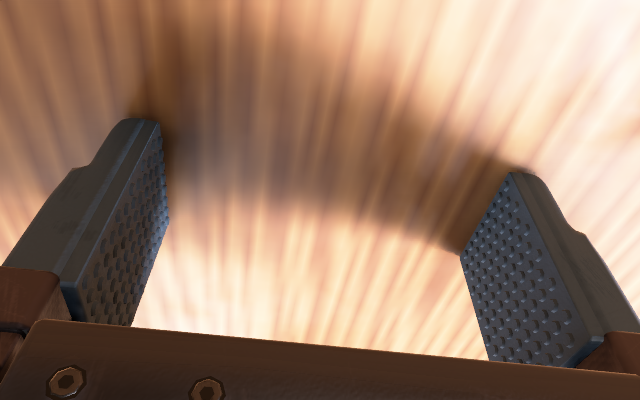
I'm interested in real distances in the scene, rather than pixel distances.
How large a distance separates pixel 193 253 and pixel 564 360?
111mm

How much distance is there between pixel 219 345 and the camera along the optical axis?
0.064 m

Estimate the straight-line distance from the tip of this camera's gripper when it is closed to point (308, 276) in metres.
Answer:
0.039

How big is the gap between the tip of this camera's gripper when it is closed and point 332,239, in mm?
19

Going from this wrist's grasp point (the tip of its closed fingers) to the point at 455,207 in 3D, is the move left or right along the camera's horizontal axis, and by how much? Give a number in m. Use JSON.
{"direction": "right", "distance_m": 0.038}

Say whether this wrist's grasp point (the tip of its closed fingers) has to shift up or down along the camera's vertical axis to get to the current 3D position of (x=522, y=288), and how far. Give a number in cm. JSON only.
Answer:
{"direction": "down", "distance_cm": 2.3}

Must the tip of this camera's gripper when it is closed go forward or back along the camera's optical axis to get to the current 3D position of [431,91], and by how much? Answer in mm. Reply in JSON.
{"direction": "back", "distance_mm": 24}

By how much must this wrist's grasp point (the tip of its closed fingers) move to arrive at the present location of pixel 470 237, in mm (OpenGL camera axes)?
(46, -13, -12)

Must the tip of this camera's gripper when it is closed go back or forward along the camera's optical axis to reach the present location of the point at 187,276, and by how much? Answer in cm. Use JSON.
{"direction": "forward", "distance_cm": 2.8}

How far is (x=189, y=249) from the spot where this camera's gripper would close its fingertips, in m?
0.052

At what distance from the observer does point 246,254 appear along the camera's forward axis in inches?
5.91

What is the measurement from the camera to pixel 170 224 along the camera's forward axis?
0.461 ft

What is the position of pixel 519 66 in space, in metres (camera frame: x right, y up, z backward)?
(0.046, 0.031, -0.103)

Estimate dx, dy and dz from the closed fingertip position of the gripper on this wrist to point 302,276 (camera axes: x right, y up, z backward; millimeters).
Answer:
(-9, -28, -27)

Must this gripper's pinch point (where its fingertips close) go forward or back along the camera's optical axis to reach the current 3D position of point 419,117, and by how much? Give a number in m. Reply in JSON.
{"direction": "back", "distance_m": 0.019}

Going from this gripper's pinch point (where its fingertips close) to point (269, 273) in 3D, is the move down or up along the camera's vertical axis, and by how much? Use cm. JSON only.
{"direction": "down", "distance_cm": 2.7}

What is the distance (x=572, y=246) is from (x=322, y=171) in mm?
64

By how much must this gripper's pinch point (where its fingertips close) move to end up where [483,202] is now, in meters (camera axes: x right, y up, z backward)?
(0.046, -0.001, -0.001)

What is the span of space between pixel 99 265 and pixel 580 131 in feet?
0.383

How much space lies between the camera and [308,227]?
0.141 metres
